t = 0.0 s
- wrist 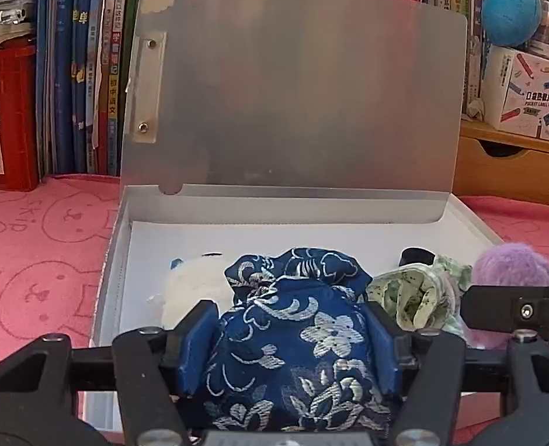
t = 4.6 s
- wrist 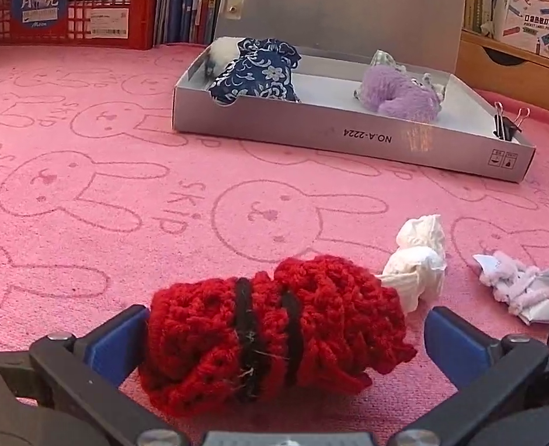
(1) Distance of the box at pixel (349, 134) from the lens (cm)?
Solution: 31.8 centimetres
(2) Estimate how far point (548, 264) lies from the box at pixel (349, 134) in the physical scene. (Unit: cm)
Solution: 17.1 centimetres
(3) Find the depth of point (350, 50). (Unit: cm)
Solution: 52.6 centimetres
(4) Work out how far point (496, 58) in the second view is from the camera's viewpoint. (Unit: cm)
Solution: 53.2 centimetres
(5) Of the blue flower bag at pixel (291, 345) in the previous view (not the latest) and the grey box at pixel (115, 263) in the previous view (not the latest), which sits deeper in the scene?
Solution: The grey box
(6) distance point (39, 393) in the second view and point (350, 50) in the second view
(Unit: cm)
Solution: 53.4 centimetres
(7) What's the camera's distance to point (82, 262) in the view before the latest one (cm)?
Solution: 29.4 centimetres
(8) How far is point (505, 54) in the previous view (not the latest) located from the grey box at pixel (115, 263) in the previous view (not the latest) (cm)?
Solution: 45.0 centimetres
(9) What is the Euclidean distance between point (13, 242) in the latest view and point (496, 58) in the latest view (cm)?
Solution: 61.0 centimetres
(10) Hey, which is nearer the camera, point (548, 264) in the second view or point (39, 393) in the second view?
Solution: Point (39, 393) in the second view
